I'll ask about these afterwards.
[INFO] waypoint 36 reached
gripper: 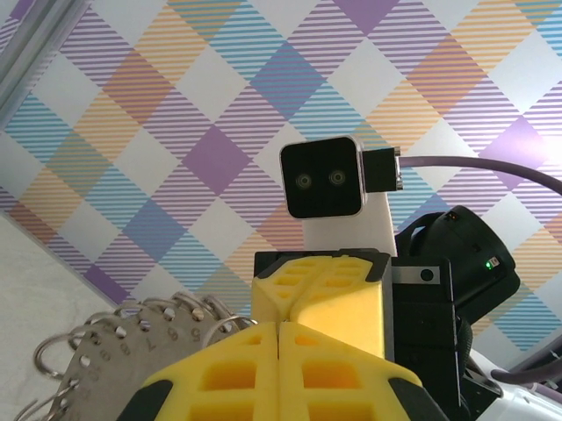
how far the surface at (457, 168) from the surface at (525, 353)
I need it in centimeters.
About 38.9 cm.
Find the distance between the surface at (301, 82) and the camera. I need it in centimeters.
About 55.3 cm.
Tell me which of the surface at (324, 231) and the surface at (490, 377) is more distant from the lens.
The surface at (490, 377).
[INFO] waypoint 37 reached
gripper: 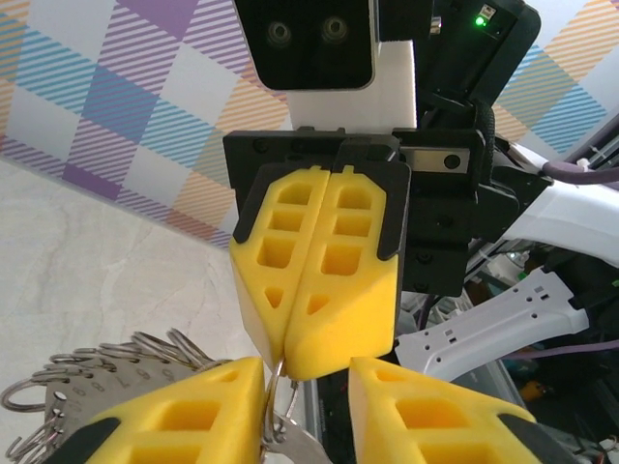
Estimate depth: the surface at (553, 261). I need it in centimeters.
About 39.9 cm.
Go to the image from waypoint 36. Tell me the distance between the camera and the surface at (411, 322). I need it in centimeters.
About 16.2 cm.
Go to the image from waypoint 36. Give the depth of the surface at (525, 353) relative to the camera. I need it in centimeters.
About 64.7 cm.
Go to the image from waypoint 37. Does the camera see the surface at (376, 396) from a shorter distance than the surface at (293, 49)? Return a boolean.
True
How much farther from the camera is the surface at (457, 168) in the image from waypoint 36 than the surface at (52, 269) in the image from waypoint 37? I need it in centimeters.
12.1 cm.
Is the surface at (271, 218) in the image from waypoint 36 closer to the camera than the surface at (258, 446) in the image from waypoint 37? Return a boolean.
False
